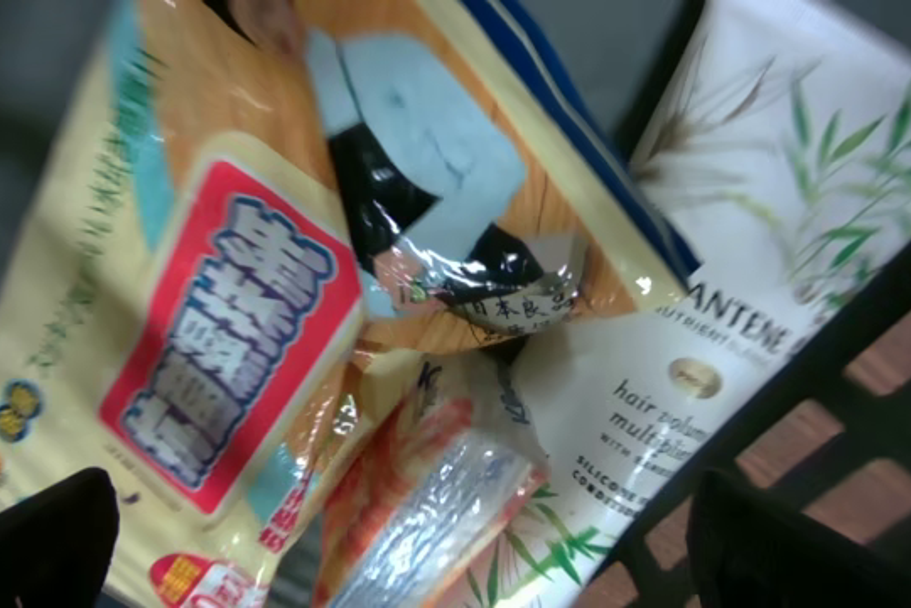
Question: How far do I need to slide sideways to line up with the white Pantene tube seen at column 781, row 161 in inches? Reply in plain English.
Answer: In the left-right direction, the white Pantene tube seen at column 781, row 161 is displaced from the claw by 3.5 in right.

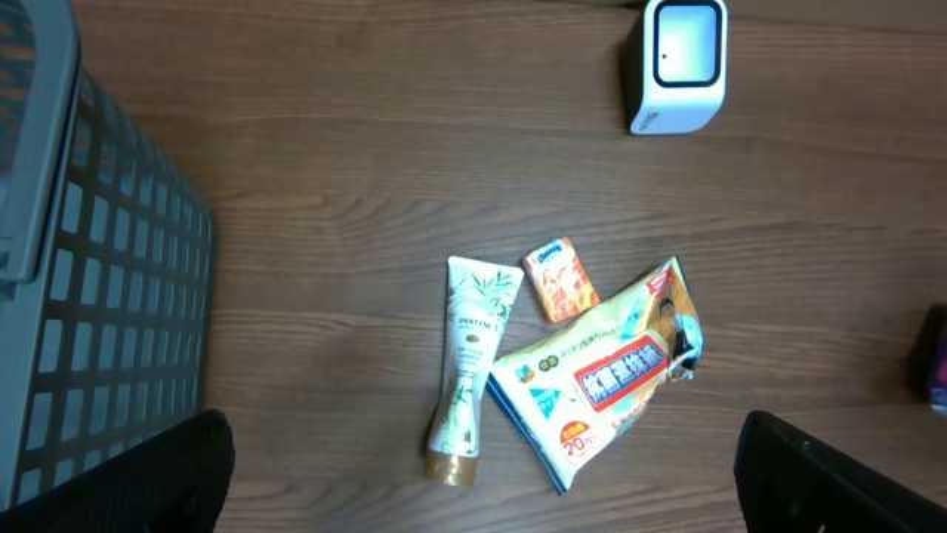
Question: How far do I need to slide sideways to line up with the white Pantene tube seen at column 481, row 282 in inches? Reply in plain English.
Answer: In the left-right direction, the white Pantene tube seen at column 481, row 282 is displaced from the claw by 0.2 in right.

